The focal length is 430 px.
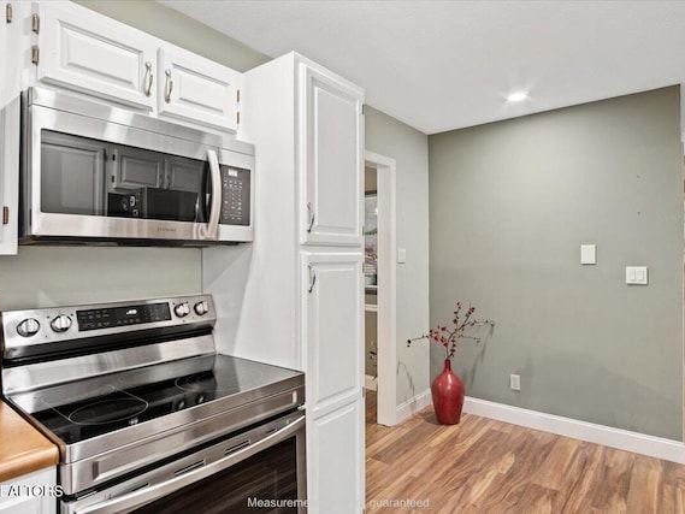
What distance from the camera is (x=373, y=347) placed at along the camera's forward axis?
4.25m

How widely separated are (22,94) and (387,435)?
2.92 meters

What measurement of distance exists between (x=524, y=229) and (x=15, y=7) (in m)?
3.23

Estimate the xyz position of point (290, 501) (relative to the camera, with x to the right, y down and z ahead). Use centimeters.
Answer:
(-19, 91, 161)

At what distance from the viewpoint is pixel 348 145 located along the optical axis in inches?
78.6

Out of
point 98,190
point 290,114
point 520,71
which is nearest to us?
point 98,190

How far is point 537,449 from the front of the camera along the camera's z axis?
9.69 ft

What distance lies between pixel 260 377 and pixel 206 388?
0.68 ft

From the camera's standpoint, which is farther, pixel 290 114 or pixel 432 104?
pixel 432 104

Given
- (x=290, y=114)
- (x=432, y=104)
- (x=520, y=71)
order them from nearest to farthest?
1. (x=290, y=114)
2. (x=520, y=71)
3. (x=432, y=104)

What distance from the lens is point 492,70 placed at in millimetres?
2591

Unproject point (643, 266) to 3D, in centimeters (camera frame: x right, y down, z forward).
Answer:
(200, 6, 291)

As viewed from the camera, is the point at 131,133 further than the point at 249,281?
No

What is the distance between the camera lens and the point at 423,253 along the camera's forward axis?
3790 mm

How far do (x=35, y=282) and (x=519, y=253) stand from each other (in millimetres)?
3119

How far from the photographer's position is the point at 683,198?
277 centimetres

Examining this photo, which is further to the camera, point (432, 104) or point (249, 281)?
point (432, 104)

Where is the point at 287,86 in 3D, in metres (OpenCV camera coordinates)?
(-0.22, -0.69, 1.76)

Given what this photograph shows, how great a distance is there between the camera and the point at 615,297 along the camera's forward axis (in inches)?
119

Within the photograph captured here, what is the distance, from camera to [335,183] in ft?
6.29

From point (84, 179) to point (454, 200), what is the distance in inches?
117

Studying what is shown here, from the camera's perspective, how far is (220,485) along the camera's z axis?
1.36 meters

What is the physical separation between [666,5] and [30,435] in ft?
9.29
